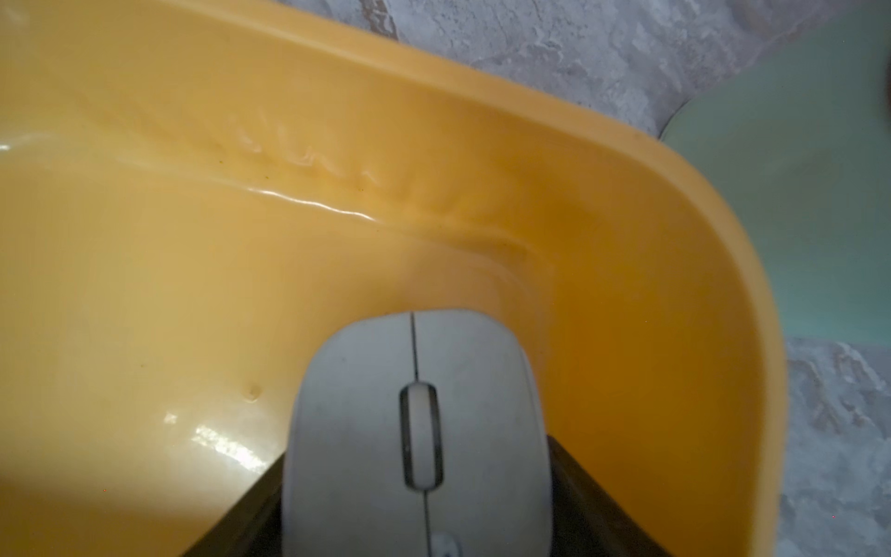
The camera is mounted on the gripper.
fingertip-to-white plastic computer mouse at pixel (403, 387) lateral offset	left: 6 millimeters
